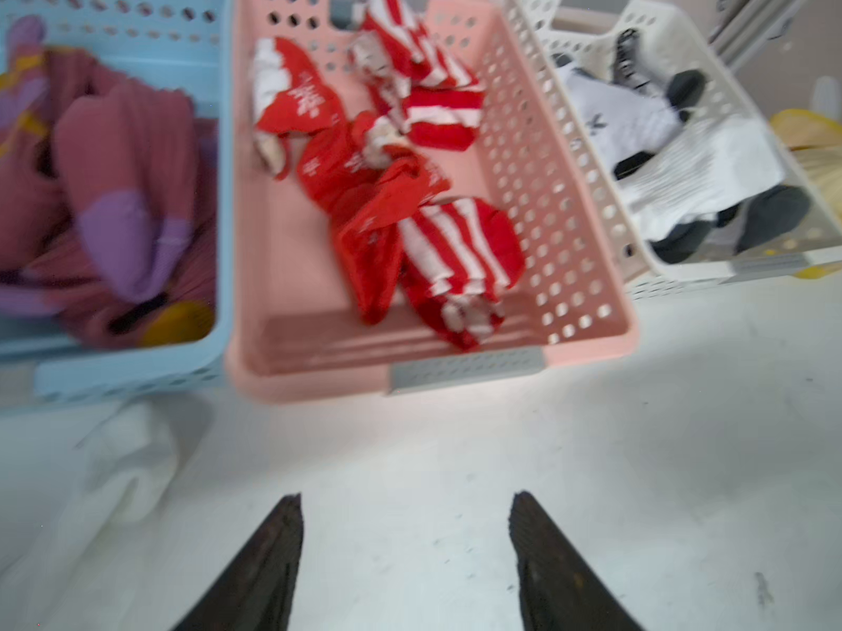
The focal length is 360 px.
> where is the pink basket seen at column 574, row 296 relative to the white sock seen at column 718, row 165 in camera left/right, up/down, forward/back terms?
Left by 10.7cm, then down by 8.6cm, then back by 1.4cm.
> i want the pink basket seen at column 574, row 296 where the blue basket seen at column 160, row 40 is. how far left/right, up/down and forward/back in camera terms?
Left by 30.9cm, then up by 19.5cm, then forward by 5.3cm.
